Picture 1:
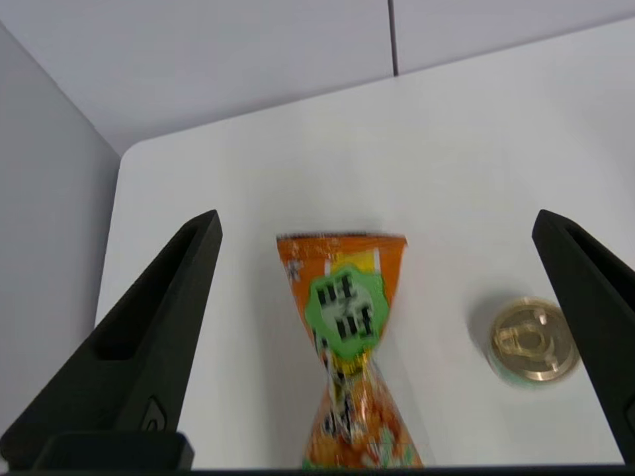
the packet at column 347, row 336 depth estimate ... 30 cm
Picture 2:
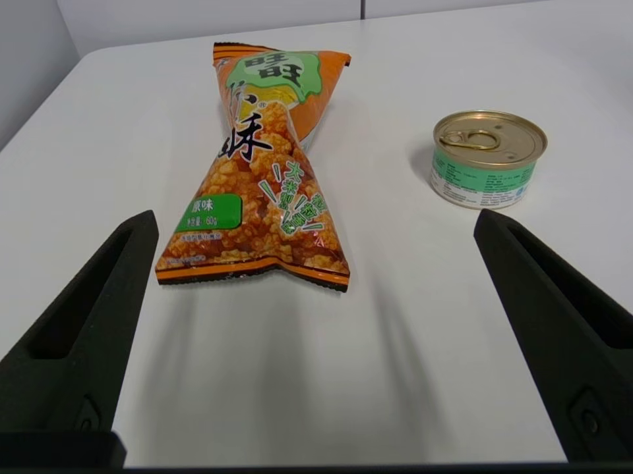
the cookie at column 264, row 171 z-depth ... 21 cm
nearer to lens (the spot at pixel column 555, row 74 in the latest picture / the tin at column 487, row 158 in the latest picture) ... The tin at column 487, row 158 in the latest picture
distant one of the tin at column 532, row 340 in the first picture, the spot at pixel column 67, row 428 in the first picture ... The tin at column 532, row 340 in the first picture
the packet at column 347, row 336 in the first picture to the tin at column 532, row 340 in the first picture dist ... 14 cm
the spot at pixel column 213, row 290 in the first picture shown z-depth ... 43 cm
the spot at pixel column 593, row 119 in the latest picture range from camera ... 35 cm
